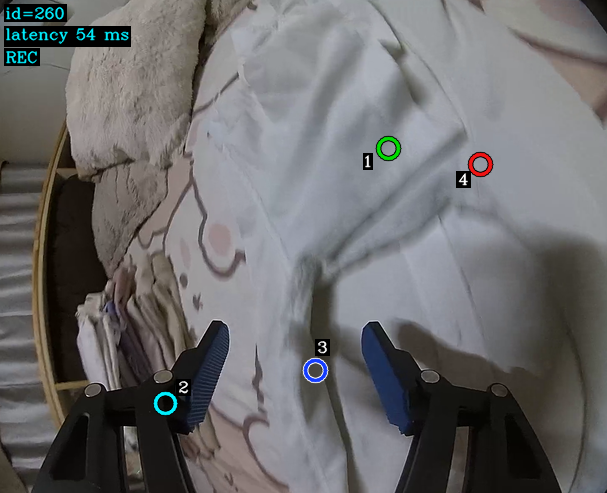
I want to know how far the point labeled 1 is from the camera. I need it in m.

0.128

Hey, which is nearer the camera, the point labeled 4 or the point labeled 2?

point labeled 2

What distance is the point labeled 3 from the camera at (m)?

0.167

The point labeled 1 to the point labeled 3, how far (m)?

0.152

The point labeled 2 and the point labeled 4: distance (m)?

0.166

